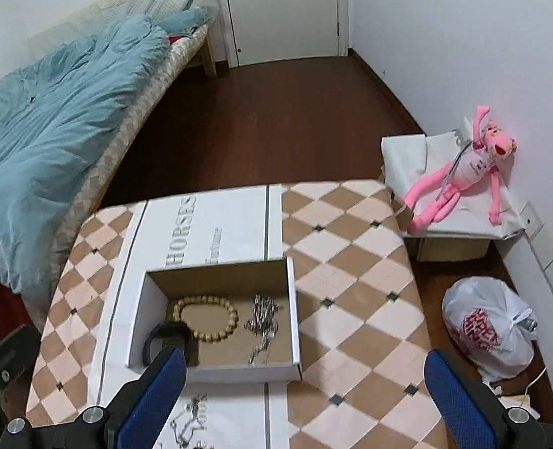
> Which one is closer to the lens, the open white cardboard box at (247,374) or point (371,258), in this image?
The open white cardboard box at (247,374)
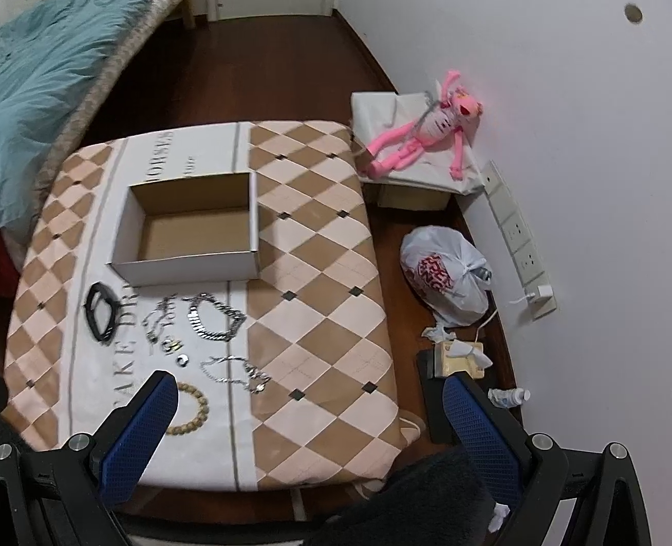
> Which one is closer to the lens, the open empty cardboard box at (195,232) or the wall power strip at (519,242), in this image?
The open empty cardboard box
